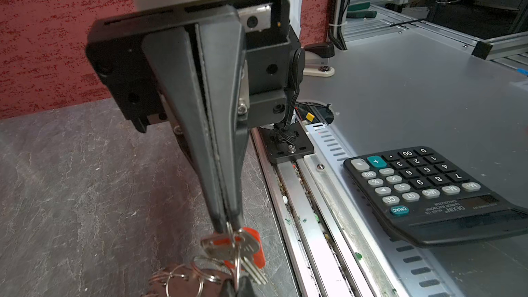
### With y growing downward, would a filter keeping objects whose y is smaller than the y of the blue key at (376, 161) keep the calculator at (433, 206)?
no

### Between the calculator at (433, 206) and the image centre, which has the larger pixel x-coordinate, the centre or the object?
the object

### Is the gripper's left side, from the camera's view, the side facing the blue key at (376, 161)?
no

